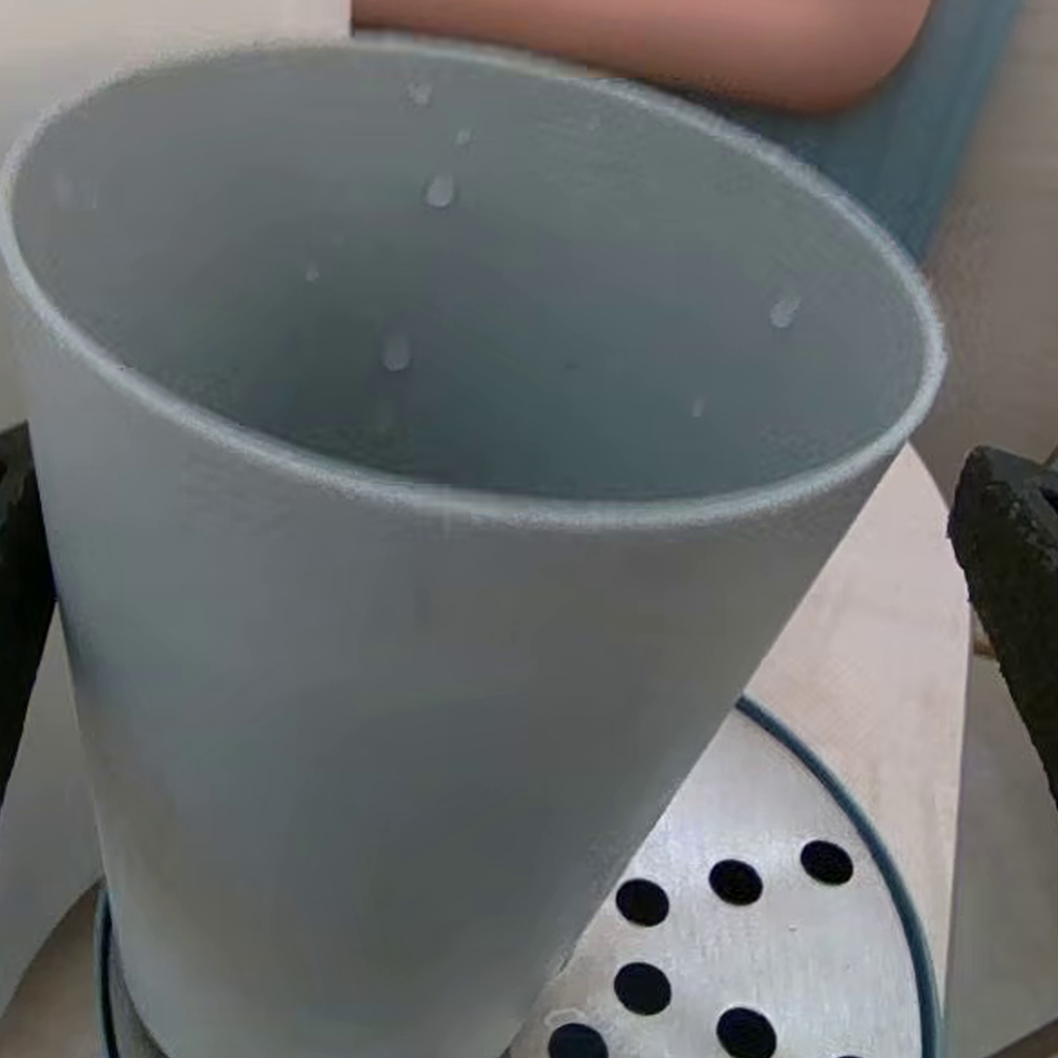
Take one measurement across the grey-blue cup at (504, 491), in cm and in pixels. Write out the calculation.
Actual size ≈ 9.2 cm
Edge pixels: (429, 43), (578, 933)
Apparent size = √((578 - 429)² + (933 - 43)²) = 902 px
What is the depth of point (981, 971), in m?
0.969
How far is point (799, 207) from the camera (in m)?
0.120
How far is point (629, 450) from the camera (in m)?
0.143
